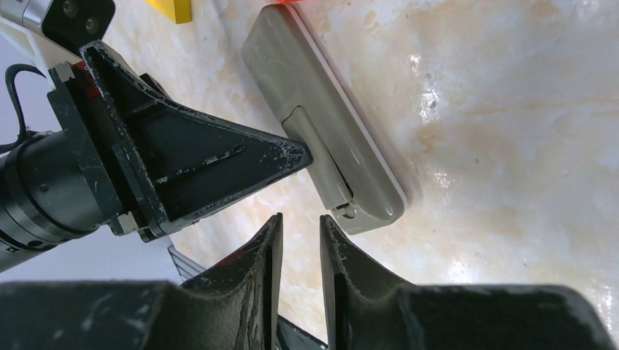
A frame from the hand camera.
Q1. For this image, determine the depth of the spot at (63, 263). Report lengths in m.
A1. 0.562

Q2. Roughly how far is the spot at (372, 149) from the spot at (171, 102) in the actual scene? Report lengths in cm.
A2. 10.6

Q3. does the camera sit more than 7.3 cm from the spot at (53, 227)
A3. Yes

